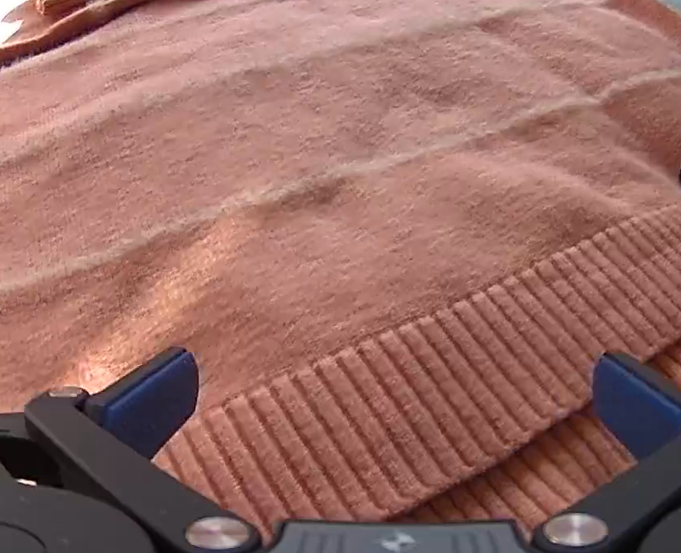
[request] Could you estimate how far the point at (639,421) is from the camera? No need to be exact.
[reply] That's 4 inches.
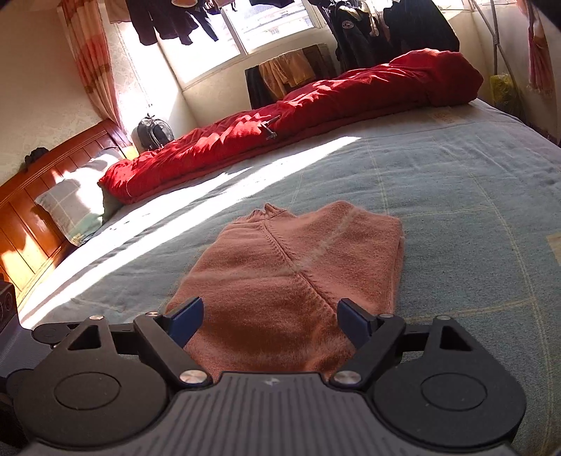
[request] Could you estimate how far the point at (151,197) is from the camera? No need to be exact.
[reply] That's 43 inches.
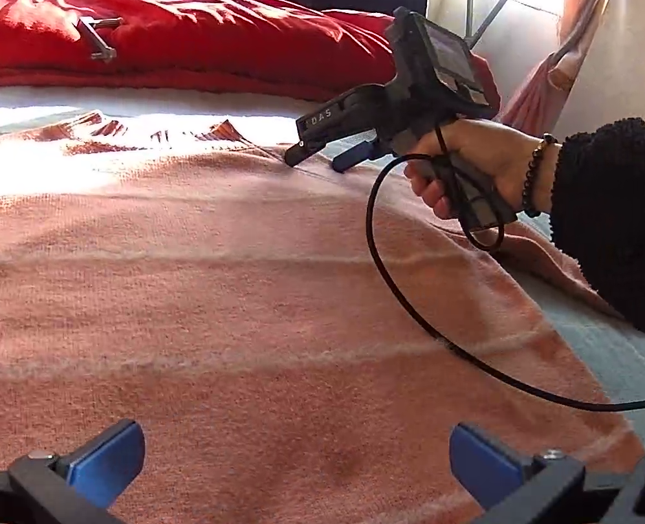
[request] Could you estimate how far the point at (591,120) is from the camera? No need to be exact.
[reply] That's 64 inches.
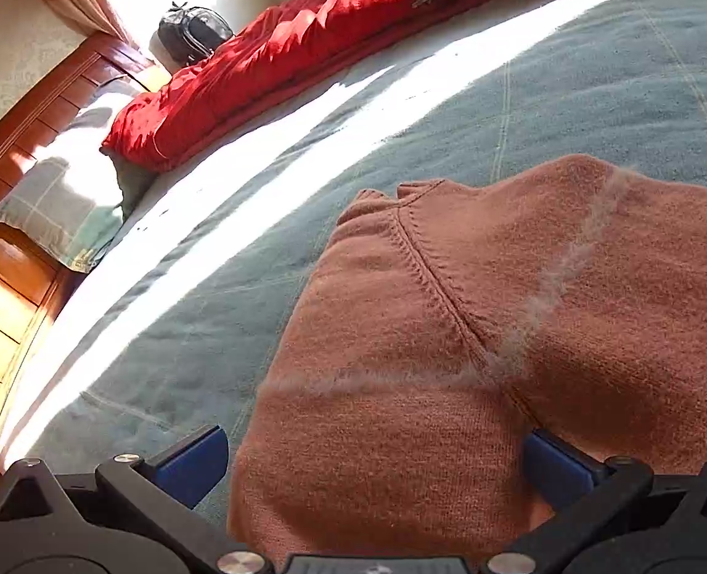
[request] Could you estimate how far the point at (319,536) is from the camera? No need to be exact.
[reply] That's 6 inches.
